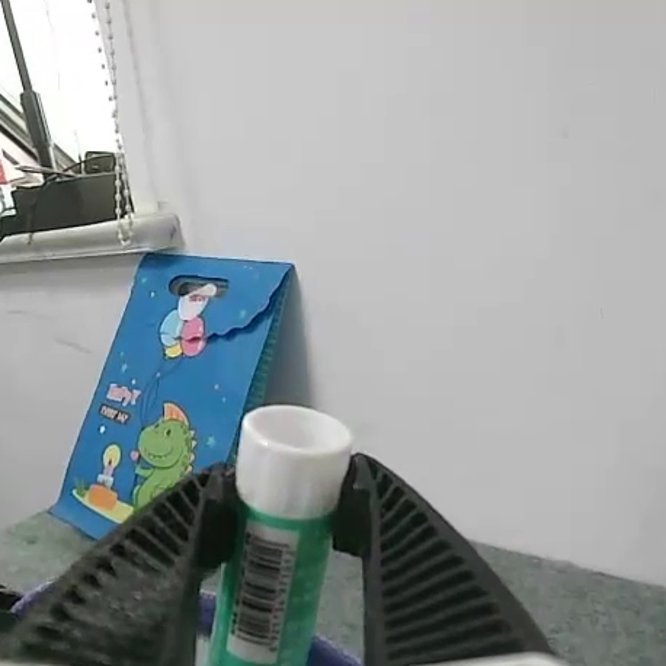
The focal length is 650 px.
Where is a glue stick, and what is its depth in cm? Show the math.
Position in the image: (293, 457)
Edge pixels: (234, 549), (326, 564)
Apparent span = sqrt((326 - 234)^2 + (564 - 549)^2) = 93 px
Real span ≈ 1.7 cm
Distance from the camera = focal length * real span / apparent span = 650 * 1.7 / 93 = 11.9 cm
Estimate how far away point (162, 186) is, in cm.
61.6
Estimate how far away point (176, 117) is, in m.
0.583
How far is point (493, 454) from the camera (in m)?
0.481
